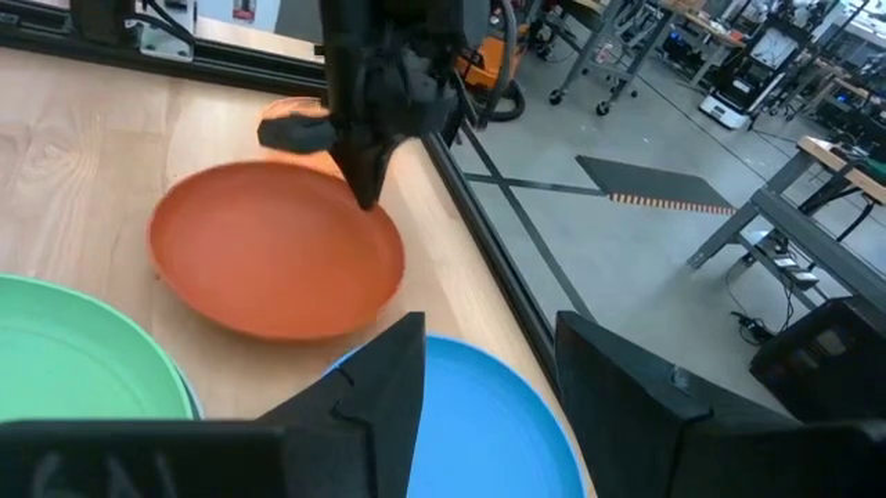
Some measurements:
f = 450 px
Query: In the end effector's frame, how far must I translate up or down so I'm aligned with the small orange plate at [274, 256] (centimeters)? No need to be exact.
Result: 8 cm down
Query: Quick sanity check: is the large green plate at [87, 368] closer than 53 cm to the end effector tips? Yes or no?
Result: yes
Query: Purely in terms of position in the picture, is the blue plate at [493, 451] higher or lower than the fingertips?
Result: lower
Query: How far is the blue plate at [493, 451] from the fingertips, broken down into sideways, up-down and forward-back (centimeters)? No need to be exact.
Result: 2 cm right, 19 cm down and 15 cm forward
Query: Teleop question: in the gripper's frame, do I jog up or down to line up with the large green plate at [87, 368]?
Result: down
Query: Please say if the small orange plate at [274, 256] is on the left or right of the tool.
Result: left
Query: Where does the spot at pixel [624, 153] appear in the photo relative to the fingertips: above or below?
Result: above
